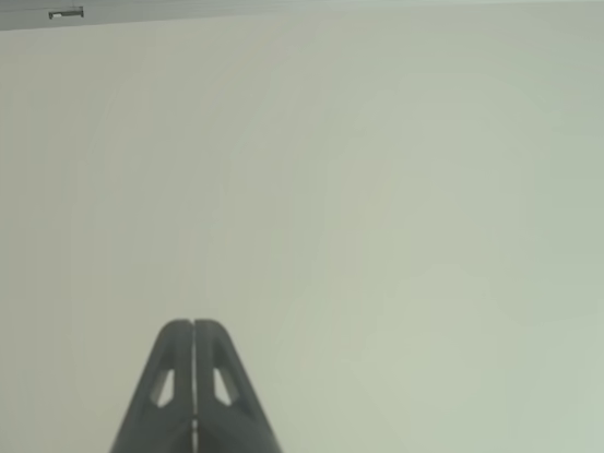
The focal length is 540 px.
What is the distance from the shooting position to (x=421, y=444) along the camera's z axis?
31.76 inches

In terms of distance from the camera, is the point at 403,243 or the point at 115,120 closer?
the point at 115,120

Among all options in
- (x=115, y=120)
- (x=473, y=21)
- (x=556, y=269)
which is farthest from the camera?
(x=556, y=269)

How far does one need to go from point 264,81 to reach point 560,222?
1.418 feet

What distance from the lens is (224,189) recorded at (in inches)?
25.04

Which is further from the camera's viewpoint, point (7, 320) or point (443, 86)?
point (443, 86)

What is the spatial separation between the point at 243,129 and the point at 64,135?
20.1 centimetres

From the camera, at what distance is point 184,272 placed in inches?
25.45

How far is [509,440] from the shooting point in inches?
33.18

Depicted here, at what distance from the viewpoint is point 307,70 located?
63.0 cm

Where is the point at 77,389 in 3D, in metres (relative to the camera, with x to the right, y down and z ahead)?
(-0.295, 0.214, 0.647)

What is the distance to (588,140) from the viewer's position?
74.4 centimetres

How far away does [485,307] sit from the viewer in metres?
0.77

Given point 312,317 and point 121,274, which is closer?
point 121,274

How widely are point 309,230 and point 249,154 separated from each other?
0.398 feet

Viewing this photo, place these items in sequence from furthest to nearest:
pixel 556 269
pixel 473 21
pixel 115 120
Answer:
1. pixel 556 269
2. pixel 473 21
3. pixel 115 120

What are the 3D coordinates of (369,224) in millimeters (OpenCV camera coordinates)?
(81, -1, 695)

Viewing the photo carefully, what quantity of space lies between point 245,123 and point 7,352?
41.0 centimetres

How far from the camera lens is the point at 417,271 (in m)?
0.73

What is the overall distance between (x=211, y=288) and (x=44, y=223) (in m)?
0.22

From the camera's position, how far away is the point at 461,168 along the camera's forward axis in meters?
0.71

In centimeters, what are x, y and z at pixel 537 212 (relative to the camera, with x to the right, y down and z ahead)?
(29.8, -1.5, 75.1)

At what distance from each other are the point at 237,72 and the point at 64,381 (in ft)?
1.45
